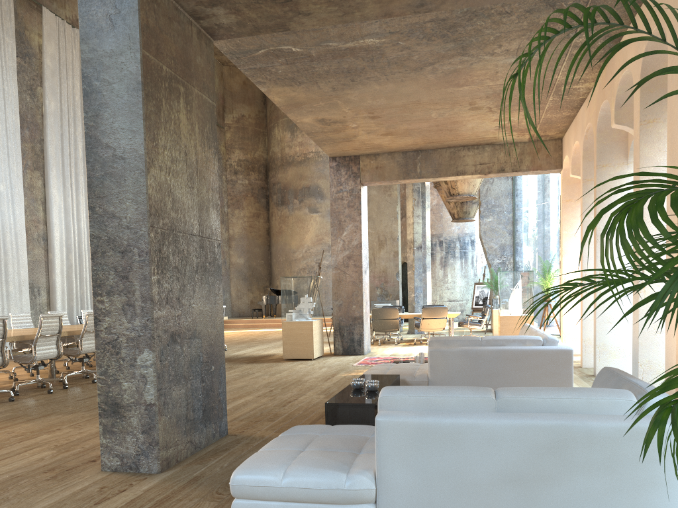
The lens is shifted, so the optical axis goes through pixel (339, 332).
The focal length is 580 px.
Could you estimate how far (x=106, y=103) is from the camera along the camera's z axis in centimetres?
378

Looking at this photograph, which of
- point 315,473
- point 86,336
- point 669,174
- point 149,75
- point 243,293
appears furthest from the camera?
point 243,293

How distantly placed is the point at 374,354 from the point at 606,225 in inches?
390

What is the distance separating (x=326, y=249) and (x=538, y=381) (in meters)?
20.2

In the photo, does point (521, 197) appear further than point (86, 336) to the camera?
Yes

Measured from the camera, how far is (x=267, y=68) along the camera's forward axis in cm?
684

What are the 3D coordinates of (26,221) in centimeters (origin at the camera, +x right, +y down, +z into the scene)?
(-768, -272, 1429)

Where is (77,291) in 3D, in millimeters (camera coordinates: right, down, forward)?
(-7122, -1123, 15826)

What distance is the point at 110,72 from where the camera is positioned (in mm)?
3759

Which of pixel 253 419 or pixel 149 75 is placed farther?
pixel 253 419

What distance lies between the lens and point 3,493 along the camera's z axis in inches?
139

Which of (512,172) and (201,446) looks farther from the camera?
(512,172)

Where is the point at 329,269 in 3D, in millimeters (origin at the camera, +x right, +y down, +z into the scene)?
(-416, -2738, 25239)

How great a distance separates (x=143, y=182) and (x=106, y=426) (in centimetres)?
164

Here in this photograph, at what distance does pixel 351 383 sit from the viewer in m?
4.84

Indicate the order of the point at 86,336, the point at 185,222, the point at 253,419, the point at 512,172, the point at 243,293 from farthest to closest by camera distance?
the point at 243,293
the point at 512,172
the point at 86,336
the point at 253,419
the point at 185,222

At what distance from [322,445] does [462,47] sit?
17.1 feet

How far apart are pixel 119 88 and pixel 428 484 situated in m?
3.12

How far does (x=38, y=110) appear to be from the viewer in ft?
48.4

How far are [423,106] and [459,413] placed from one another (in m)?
6.90

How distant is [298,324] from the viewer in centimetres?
1065

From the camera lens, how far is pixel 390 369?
619 centimetres

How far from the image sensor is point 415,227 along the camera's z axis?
17.0 metres
